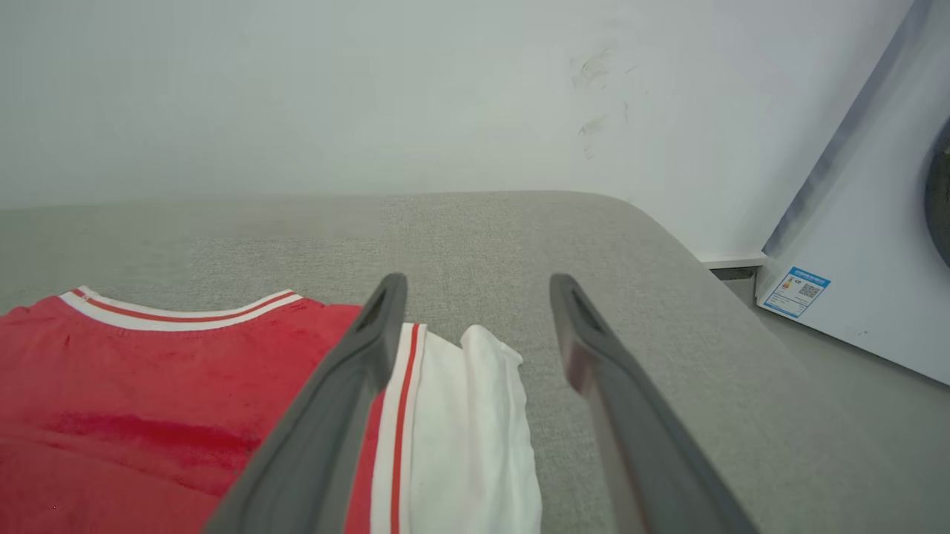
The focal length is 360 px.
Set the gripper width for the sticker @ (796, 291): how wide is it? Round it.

11 centimetres.

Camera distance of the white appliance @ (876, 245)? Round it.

62 centimetres.

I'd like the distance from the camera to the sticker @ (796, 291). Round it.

73 centimetres.

